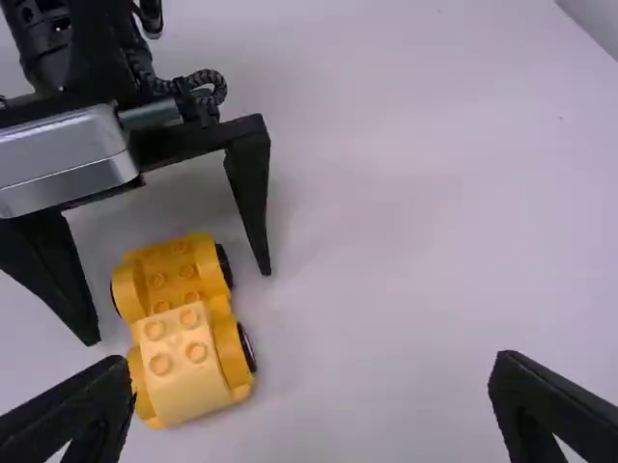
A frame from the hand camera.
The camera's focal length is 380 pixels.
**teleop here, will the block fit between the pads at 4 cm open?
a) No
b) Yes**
a

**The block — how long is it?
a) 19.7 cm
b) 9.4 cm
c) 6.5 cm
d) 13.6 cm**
b

